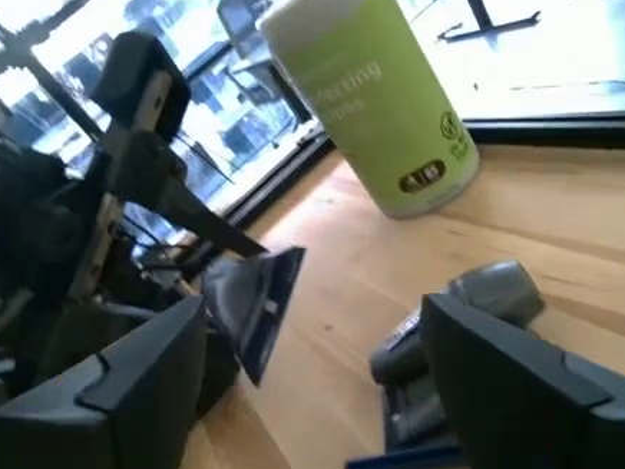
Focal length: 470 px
- is the point at (x=261, y=289) further away than 20 centimetres from cam
- Nope
- How far away does the point at (x=46, y=329) sit from the point where this was shot? A rough figure will do.
- Approx. 17 centimetres
- distance the point at (x=536, y=245) and the point at (x=257, y=62)
A rough figure will do.
- Approx. 232 centimetres
- Work out how far the point at (x=588, y=306) is from the camera's viewpoint. A rough figure will do.
- Approx. 27 centimetres
- distance the point at (x=261, y=289) and the point at (x=215, y=83)
A rough figure will do.
- Approx. 344 centimetres
